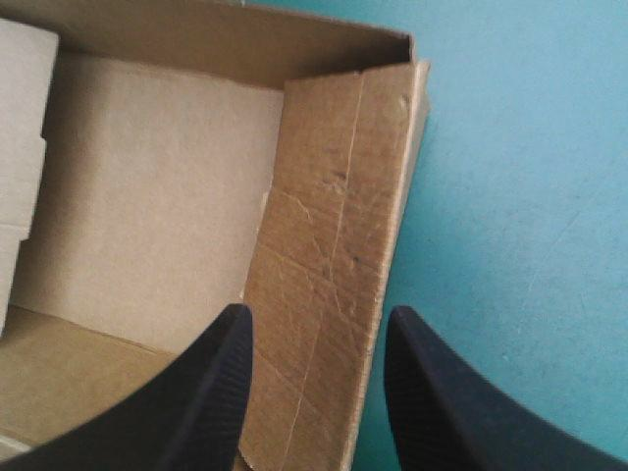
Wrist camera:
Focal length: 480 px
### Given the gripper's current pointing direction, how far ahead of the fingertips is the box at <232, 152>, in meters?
Approx. 0.185 meters.

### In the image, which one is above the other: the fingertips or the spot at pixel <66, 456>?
In the image, the fingertips are above the spot at pixel <66, 456>.

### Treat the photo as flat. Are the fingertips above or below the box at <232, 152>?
The fingertips appear below the box at <232, 152> in the photo.

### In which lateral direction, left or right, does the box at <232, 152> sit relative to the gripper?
Looks like left.

